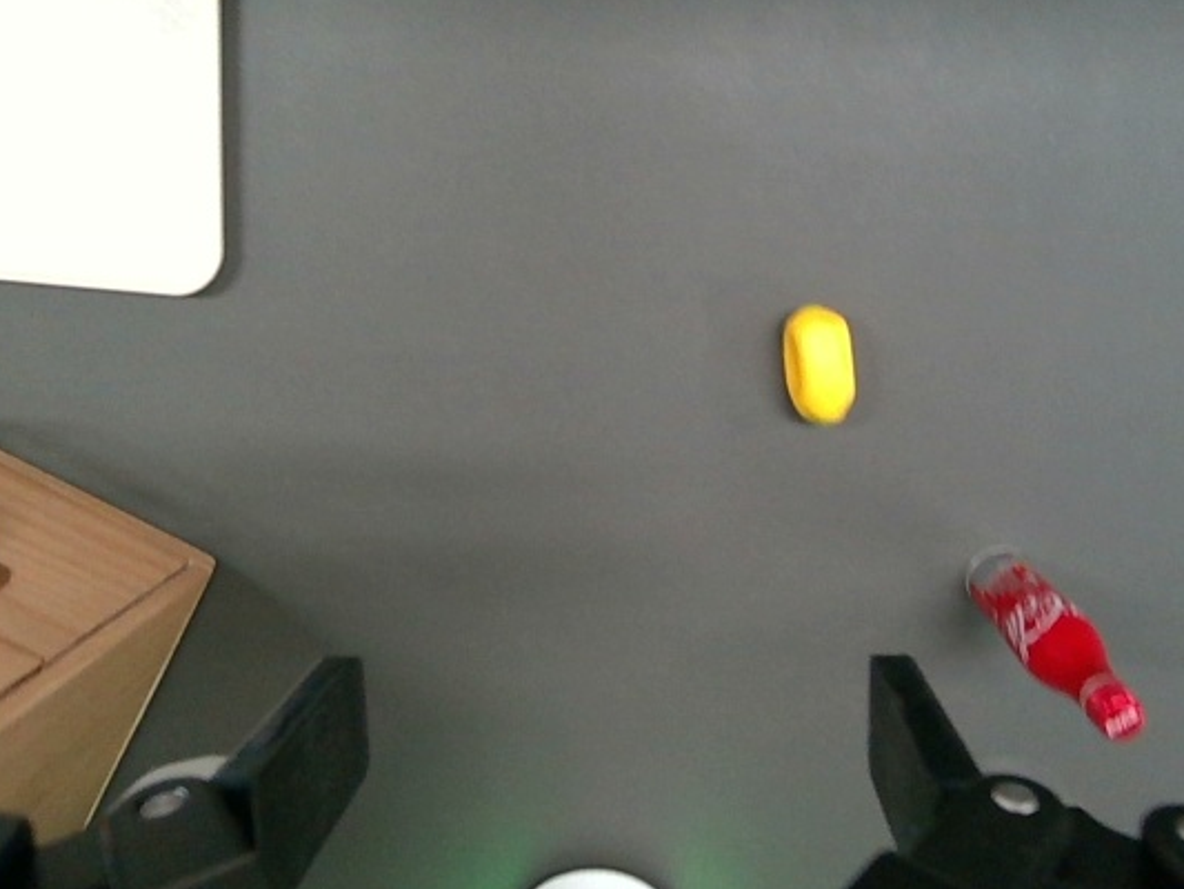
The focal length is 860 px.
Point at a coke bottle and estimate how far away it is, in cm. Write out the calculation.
Location: (1049, 641)
Edges: (1030, 673), (1087, 616)
Size in pixels = √((1087 - 1030)² + (673 - 616)²) = 81 px
Real size ≈ 5.2 cm
Distance = focal length · real size / size in pixels = 860 · 5.2 / 81 = 55.2 cm
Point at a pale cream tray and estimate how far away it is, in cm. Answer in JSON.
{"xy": [74, 67], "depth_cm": 57.6}
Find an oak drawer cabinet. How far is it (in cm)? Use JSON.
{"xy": [29, 623], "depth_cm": 49.8}
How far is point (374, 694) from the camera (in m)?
0.670
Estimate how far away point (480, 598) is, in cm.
65.5
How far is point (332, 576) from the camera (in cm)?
65.0
